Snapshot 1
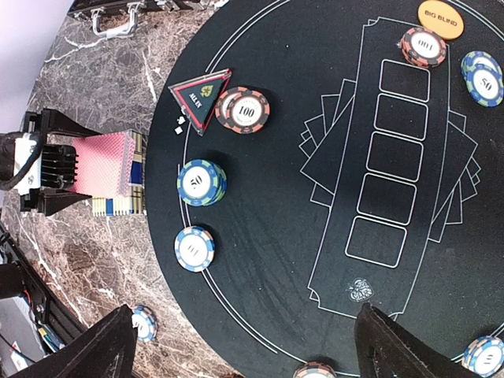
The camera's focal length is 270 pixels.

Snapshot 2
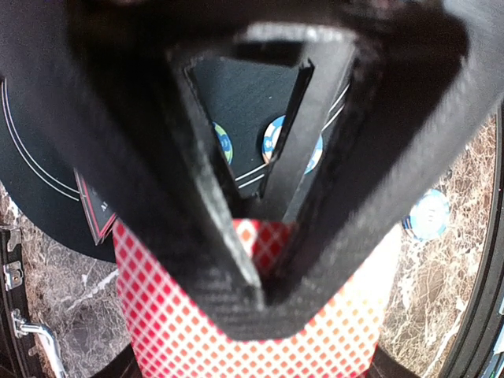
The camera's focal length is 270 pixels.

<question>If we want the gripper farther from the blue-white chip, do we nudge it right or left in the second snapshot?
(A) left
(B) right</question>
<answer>A</answer>
